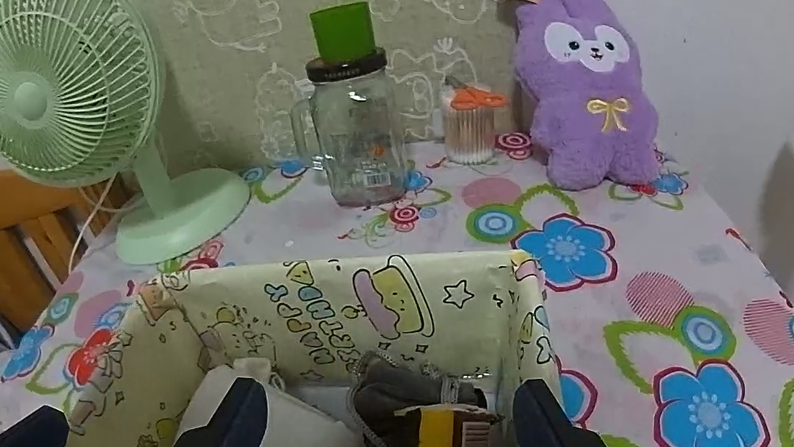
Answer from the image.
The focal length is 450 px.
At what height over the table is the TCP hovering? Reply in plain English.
The fingertips are 11.0 centimeters off the table.
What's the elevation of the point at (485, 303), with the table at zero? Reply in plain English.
The point at (485, 303) is 7.4 centimeters above the table.
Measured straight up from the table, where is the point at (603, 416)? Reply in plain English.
Relative to the table, the height of the point at (603, 416) is 0.0 centimeters.
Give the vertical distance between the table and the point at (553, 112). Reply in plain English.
Relative to the table, the height of the point at (553, 112) is 6.7 centimeters.
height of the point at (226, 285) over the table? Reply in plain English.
Relative to the table, the height of the point at (226, 285) is 9.4 centimeters.
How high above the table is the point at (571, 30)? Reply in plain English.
The point at (571, 30) is 13.8 centimeters above the table.
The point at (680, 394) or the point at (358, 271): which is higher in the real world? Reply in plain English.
Of the point at (680, 394) and the point at (358, 271), the point at (358, 271) is higher.
